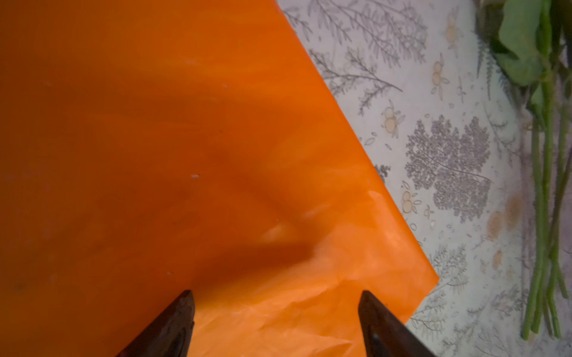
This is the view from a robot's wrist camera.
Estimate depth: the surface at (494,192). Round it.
~20 cm

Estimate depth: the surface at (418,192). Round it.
~16 cm

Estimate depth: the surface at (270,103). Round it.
~10 cm

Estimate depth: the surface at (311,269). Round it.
~12 cm

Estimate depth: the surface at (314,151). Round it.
~11 cm

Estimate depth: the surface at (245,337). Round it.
~11 cm

